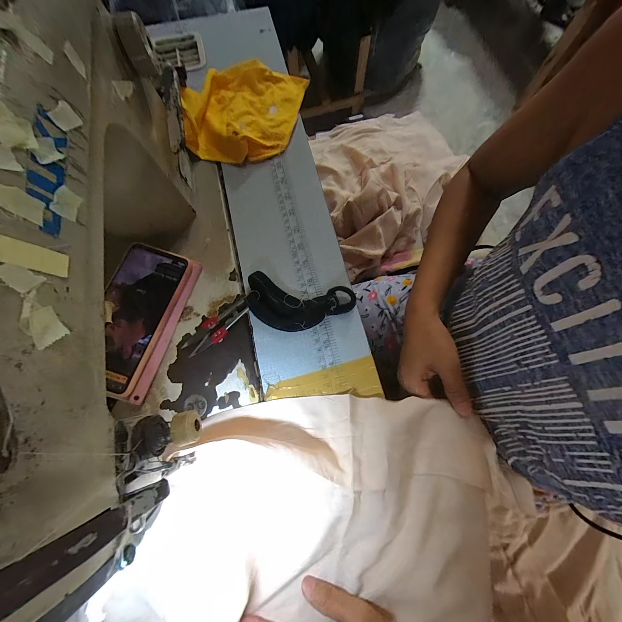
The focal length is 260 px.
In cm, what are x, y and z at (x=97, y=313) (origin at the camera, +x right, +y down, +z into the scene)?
(-11.7, 0.1, 14.5)

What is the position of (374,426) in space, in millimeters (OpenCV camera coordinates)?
(61, 112, 255)

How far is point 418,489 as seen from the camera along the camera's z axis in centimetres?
25.3

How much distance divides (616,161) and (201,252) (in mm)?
360

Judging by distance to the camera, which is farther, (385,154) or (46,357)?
(385,154)

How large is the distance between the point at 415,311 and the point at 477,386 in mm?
101

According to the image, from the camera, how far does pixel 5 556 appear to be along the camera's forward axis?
87 mm

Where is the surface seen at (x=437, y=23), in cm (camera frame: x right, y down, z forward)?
(66.7, -152.1, 139.9)

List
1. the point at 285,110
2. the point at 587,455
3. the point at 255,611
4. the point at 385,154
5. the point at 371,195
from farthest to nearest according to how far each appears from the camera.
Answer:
the point at 385,154 > the point at 371,195 > the point at 285,110 > the point at 255,611 > the point at 587,455

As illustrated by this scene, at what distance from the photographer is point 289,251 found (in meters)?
0.329

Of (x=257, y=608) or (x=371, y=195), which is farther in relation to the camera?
(x=371, y=195)

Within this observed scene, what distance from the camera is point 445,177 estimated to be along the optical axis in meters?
0.530

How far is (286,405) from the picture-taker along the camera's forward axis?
0.281 meters

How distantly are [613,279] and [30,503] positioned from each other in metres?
0.303

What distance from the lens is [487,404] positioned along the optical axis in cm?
27.3

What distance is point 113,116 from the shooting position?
0.676ft

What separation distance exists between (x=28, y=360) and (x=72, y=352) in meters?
0.016

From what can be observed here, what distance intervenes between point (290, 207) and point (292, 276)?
3.80 inches

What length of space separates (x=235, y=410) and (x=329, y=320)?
14.1 cm

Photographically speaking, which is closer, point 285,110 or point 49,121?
point 49,121

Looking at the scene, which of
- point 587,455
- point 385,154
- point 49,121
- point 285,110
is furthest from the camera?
point 385,154

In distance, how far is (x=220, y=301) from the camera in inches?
12.38

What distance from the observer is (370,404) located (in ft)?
0.884
